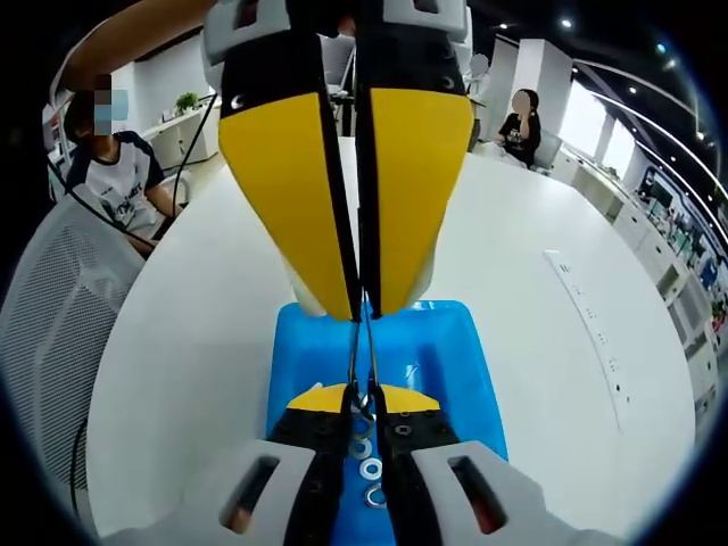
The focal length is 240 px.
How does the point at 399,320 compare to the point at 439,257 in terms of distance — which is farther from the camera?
the point at 439,257

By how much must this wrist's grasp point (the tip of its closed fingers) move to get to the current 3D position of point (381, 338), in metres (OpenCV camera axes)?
(0.007, -0.018, 0.044)

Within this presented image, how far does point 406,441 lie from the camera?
0.062 meters

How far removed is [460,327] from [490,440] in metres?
0.078

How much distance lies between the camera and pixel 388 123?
0.121ft

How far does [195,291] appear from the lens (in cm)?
20.0

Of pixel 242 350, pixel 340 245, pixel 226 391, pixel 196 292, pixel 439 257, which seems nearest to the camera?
pixel 340 245

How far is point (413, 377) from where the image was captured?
0.542 ft

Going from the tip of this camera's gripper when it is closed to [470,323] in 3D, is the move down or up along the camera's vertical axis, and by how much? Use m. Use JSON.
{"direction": "up", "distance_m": 0.032}

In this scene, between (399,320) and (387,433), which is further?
(399,320)

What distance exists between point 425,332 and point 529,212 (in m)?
0.388

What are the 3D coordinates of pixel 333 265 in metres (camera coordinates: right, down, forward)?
(-0.007, -0.002, 0.047)

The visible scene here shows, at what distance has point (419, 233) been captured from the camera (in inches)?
1.80

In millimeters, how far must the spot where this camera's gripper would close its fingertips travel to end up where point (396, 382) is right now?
43

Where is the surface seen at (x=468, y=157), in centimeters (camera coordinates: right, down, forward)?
(28.2, -33.4, 56.8)

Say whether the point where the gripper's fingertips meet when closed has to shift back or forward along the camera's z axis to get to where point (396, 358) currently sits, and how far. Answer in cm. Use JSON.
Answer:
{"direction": "forward", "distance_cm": 4.9}

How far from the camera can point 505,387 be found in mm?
162

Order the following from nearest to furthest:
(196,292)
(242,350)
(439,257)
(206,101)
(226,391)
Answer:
1. (226,391)
2. (242,350)
3. (196,292)
4. (439,257)
5. (206,101)

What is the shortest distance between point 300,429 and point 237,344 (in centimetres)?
13.5

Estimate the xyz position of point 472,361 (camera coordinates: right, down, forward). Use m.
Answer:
(0.064, 0.051, 0.130)

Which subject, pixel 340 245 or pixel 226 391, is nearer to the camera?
pixel 340 245

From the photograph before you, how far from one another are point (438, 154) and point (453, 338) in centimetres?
14.1

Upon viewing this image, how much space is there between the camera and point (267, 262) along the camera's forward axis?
9.28 inches

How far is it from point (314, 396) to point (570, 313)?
30.6 cm

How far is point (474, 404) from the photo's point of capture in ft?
0.392

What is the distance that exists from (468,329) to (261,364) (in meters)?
0.150

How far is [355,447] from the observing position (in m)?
0.126
